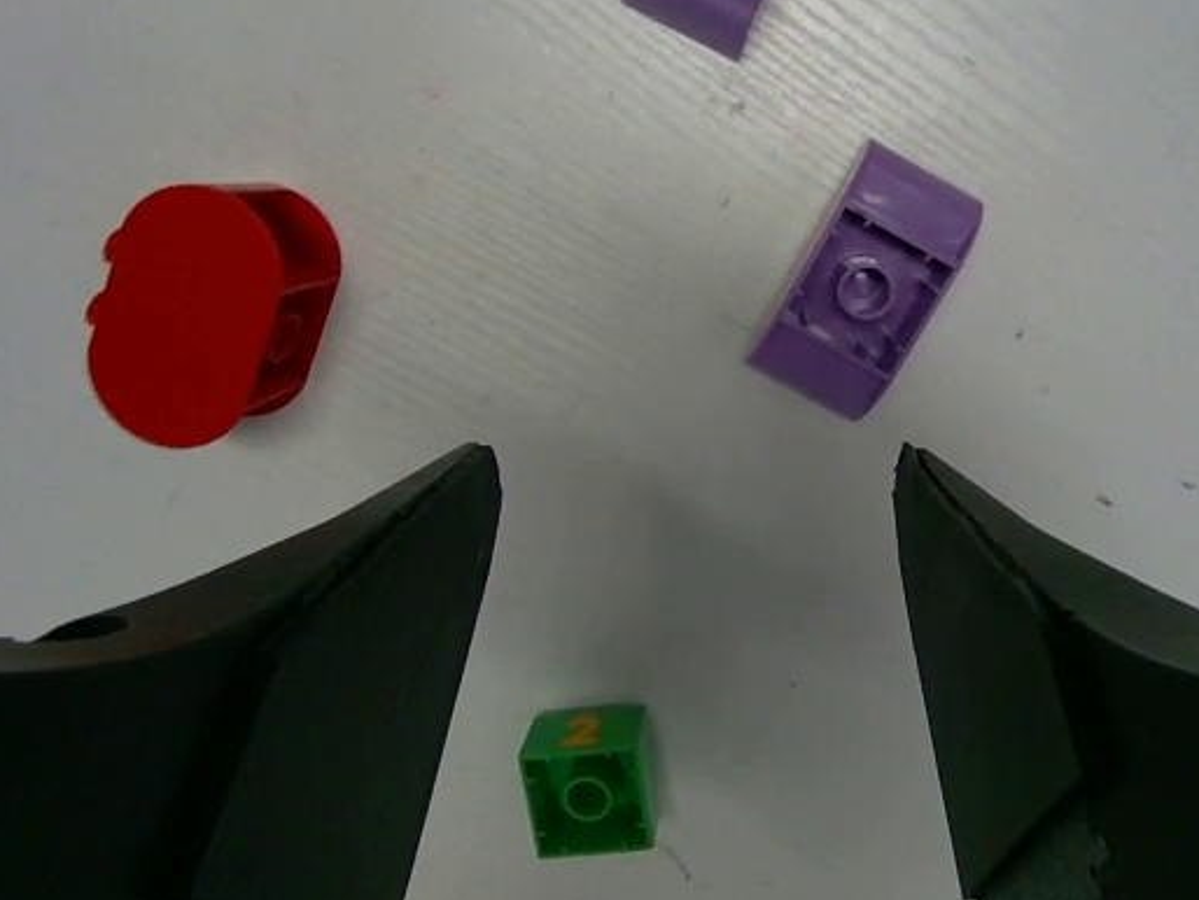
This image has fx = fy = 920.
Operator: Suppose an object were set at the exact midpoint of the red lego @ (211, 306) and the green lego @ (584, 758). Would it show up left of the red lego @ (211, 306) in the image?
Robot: no
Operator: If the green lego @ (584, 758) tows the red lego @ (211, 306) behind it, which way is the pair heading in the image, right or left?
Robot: right
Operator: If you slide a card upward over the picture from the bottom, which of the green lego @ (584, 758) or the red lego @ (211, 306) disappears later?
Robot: the red lego
